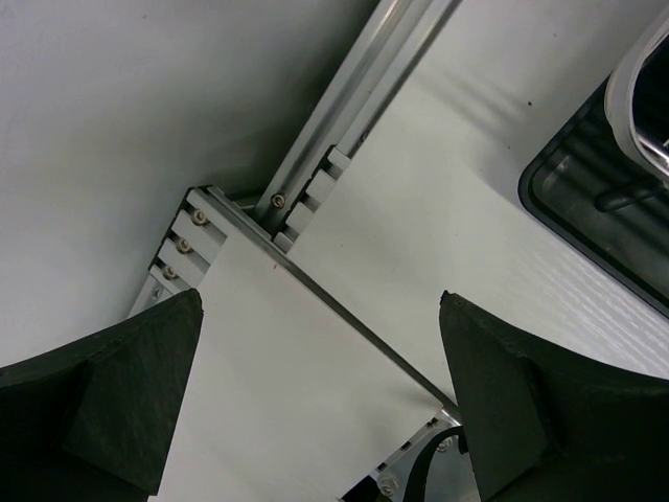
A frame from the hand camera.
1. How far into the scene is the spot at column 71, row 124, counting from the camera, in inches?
9 in
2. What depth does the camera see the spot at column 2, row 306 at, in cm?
27 cm
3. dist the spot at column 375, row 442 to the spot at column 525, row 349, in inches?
10 in
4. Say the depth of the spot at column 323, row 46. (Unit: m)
0.33 m
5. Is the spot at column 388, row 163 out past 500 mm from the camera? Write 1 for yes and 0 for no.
0
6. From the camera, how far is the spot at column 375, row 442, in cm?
30 cm
